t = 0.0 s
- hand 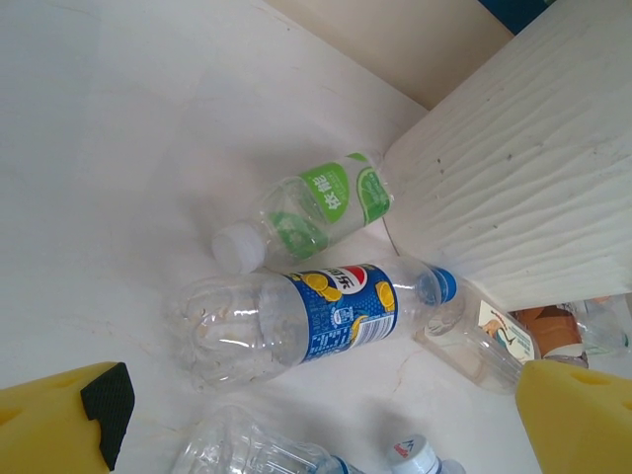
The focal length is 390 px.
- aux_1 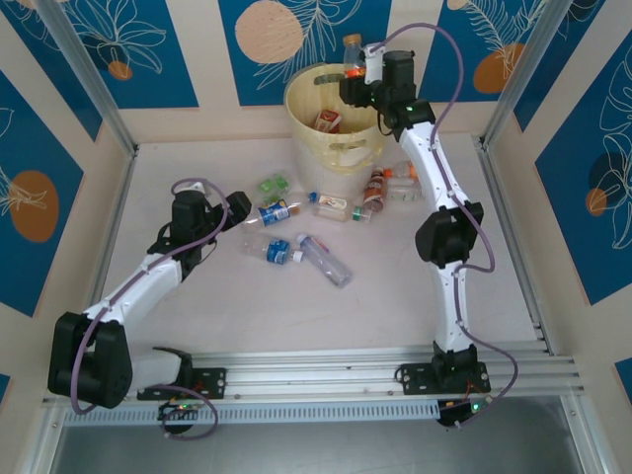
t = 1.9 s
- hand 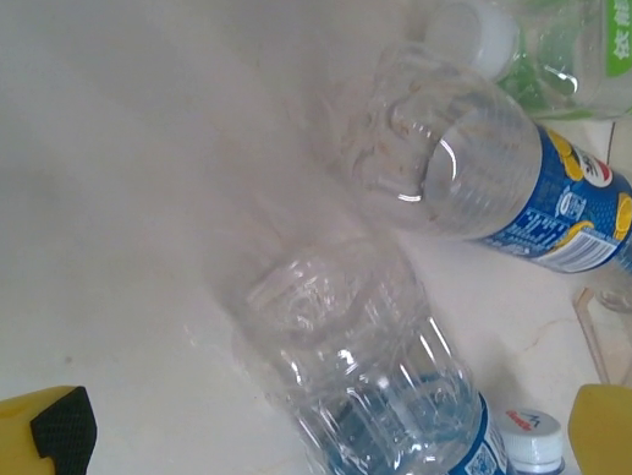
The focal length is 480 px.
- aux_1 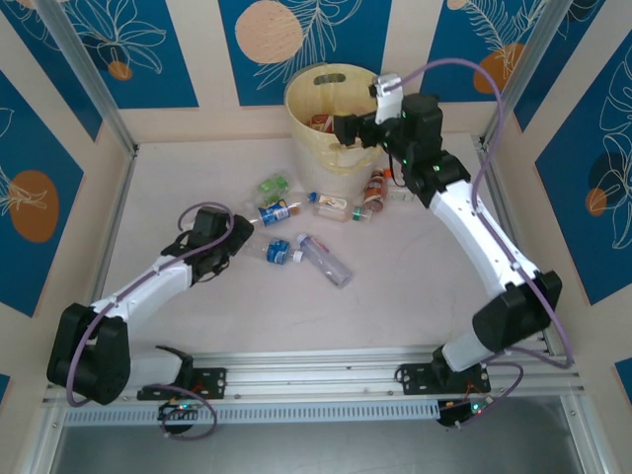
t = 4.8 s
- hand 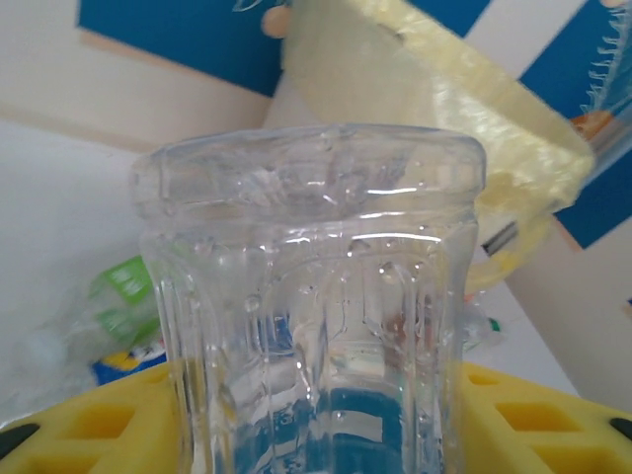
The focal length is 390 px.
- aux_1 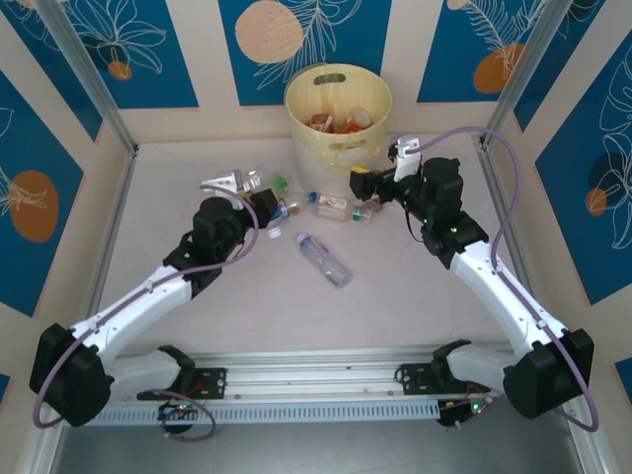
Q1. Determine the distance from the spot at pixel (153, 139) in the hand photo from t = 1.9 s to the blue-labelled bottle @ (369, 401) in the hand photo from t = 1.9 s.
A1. About 12.4 centimetres

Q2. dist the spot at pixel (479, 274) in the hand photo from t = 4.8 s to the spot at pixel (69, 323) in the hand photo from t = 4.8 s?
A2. About 33.3 centimetres

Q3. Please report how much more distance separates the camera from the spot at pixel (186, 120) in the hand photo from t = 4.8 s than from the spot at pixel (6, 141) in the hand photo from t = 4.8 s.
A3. About 8.4 centimetres

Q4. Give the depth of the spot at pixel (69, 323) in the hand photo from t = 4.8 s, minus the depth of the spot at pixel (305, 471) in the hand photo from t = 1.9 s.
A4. 12.6 centimetres

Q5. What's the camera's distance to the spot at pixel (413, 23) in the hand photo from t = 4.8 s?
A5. About 41.3 centimetres

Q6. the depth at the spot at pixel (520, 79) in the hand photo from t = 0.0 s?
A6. About 26.8 centimetres

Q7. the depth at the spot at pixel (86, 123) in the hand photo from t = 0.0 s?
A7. About 24.7 centimetres

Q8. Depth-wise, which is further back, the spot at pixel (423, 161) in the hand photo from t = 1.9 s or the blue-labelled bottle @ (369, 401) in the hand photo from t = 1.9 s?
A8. The blue-labelled bottle @ (369, 401) in the hand photo from t = 1.9 s

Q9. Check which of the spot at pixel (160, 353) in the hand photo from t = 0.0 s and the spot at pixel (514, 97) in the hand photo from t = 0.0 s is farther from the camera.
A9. The spot at pixel (514, 97) in the hand photo from t = 0.0 s

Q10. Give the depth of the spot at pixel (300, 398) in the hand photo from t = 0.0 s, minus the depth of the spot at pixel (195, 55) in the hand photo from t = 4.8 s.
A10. -17.6 centimetres

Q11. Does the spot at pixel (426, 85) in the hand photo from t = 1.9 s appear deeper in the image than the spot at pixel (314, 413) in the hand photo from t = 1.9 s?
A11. No

